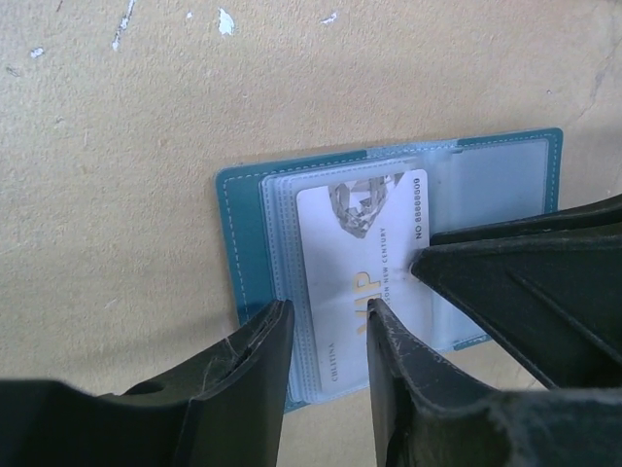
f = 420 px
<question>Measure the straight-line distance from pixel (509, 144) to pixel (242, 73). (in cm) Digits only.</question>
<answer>11.9</answer>
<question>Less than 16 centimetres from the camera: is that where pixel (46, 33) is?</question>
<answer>yes</answer>
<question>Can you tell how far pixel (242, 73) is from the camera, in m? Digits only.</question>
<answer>0.142</answer>
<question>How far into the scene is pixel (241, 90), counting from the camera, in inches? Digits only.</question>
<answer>5.7</answer>
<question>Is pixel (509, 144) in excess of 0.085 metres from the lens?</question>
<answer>yes</answer>
